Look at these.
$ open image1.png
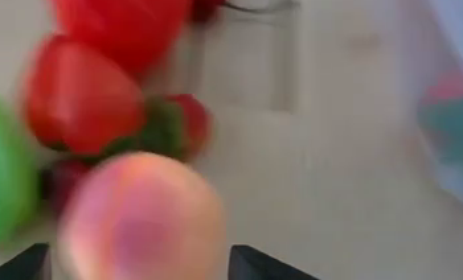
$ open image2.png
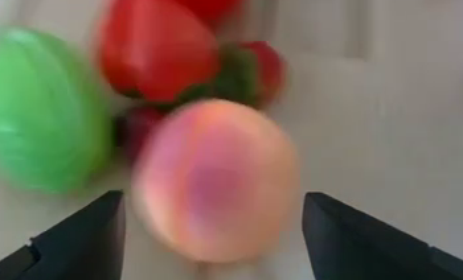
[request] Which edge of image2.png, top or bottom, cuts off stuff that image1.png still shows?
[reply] Top
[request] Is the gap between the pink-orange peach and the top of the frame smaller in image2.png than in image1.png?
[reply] Yes
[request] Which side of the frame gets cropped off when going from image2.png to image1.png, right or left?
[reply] Left
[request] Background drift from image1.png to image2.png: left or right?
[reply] Right
